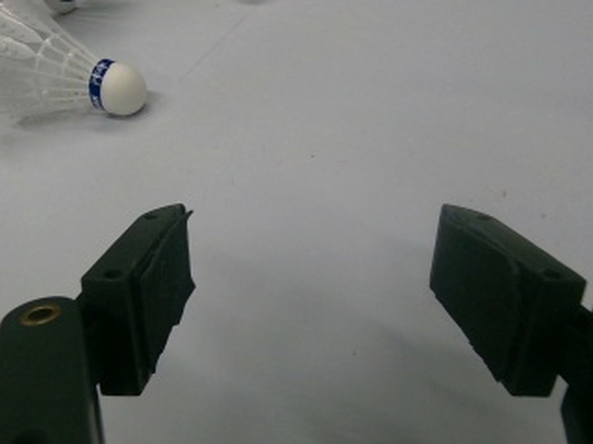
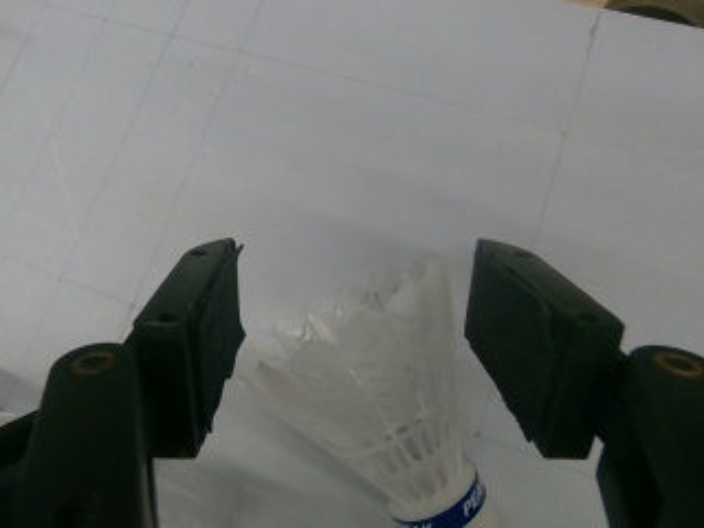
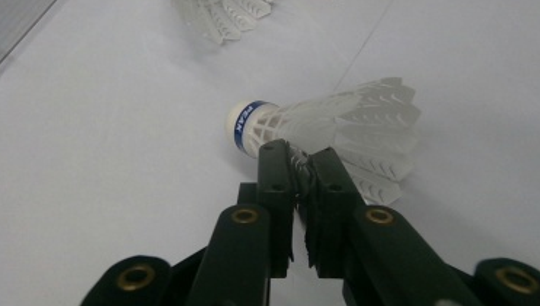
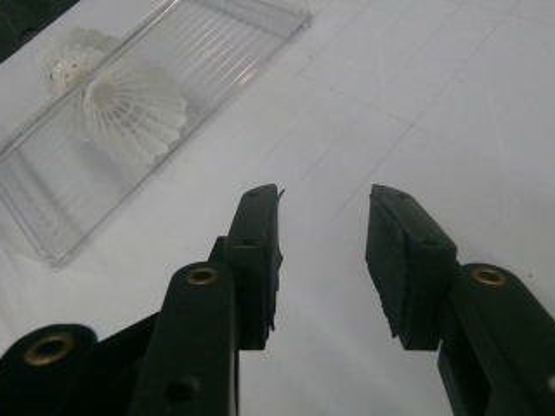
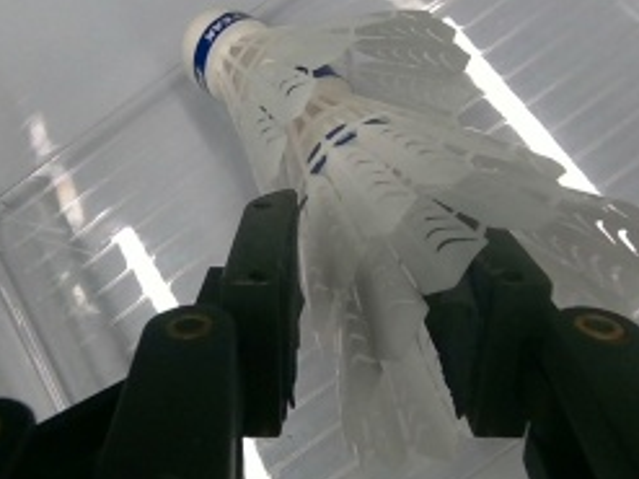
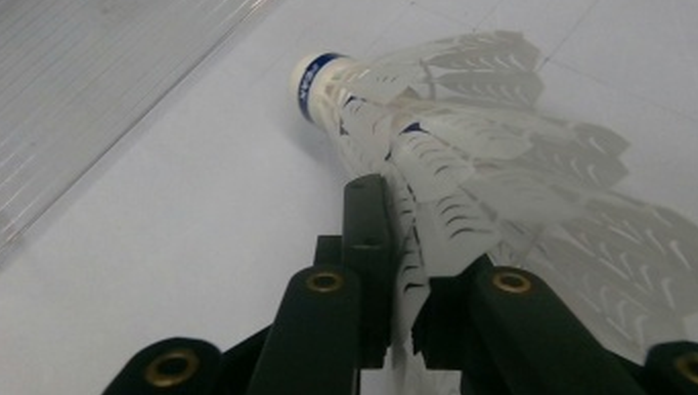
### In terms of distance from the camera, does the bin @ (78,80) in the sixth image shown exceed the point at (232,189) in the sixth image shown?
Yes.

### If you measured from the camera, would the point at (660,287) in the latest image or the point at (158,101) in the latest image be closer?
The point at (660,287) in the latest image.

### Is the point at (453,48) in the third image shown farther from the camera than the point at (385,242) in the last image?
Yes.

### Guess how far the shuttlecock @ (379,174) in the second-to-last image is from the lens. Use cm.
About 10.4 cm.

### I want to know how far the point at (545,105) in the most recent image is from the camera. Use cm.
About 14.6 cm.

